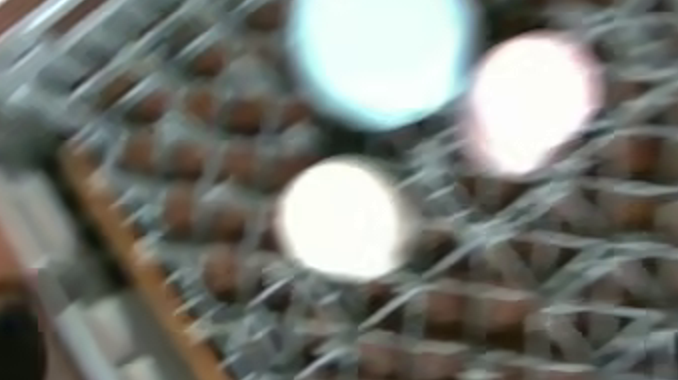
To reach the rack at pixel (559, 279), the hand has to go right.
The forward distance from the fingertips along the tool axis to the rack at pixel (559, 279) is 0.26 metres.
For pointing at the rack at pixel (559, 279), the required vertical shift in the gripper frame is down.
